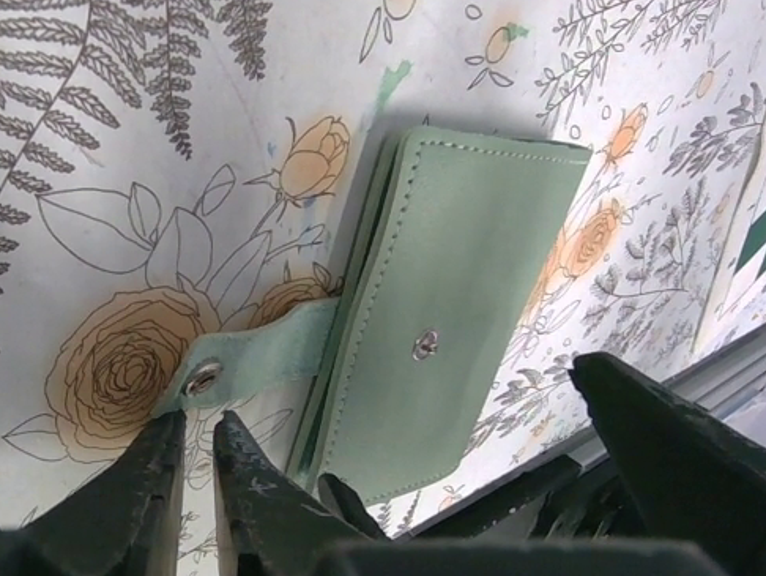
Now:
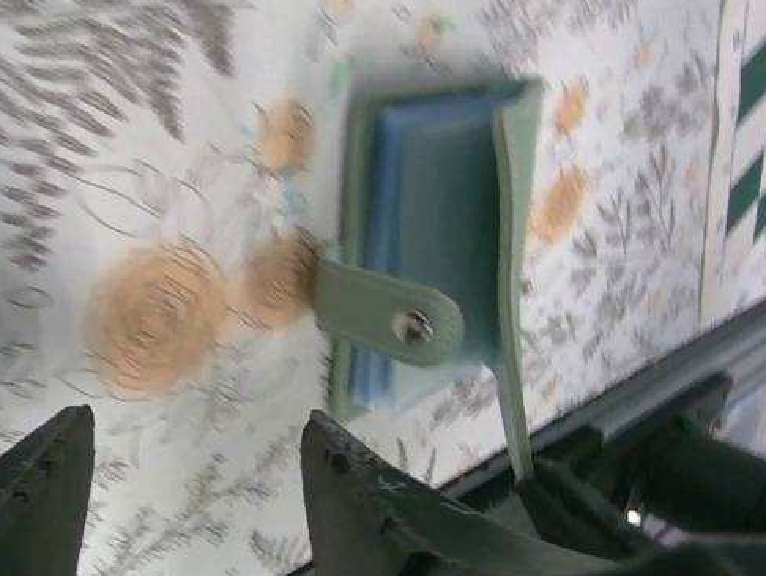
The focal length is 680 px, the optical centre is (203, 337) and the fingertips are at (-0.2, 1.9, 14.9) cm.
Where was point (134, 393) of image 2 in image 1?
[98, 454]
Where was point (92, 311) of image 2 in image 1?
[52, 363]
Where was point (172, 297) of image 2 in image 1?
[155, 344]
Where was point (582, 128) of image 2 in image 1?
[630, 159]
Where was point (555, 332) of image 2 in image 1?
[558, 370]
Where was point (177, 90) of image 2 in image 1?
[188, 91]
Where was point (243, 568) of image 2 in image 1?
out of view
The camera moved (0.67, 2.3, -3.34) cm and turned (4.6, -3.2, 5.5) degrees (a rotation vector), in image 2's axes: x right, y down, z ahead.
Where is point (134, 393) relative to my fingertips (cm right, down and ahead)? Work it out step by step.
Same point in image 1: (98, 454)
Lens distortion: small
Without the rotation = (98, 454) rotated by (-4.6, 3.2, -5.5) degrees = (149, 518)
Shift in y = 518 - 393 = 125 px
Pixels from centre = 518 - 337 = 181 px
Depth = (focal length * move down - pixels from centre * move ahead) / shift = (680 * 2.3 - 181 * (-3.34)) / 125 = (1564 - (-604.54)) / 125 = 2168.54 / 125 = 17.3 cm
Right of the camera = (x - centre x) * depth / focal length = (134 - 203) * 17.3 / 680 = -1.8 cm
Down from the camera = (y - centre y) * depth / focal length = (393 - 337) * 17.3 / 680 = 1.4 cm
From the fingertips = (right, down, depth) - fingertips = (-1.8, 1.4, 17.3) - (-0.2, 1.9, 14.9) = (-1.6, -0.5, 2.4) cm
If I closed now, would that point be between the fingertips? no
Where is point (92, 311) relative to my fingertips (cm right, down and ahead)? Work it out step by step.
Same point in image 1: (52, 363)
Lens distortion: small
Without the rotation = (52, 363) rotated by (-4.6, 3.2, -5.5) degrees = (96, 430)
Shift in y = 430 - 311 = 119 px
Pixels from centre = 430 - 337 = 93 px
Depth = (focal length * move down - pixels from centre * move ahead) / shift = (680 * 2.3 - 93 * (-3.34)) / 119 = (1564 - (-310.62)) / 119 = 1874.62 / 119 = 15.8 cm
Right of the camera = (x - centre x) * depth / focal length = (92 - 203) * 15.8 / 680 = -2.6 cm
Down from the camera = (y - centre y) * depth / focal length = (311 - 337) * 15.8 / 680 = -0.6 cm
From the fingertips = (right, down, depth) - fingertips = (-2.6, -0.6, 15.8) - (-0.2, 1.9, 14.9) = (-2.4, -2.5, 0.9) cm
If I closed now, would that point be between the fingertips? no
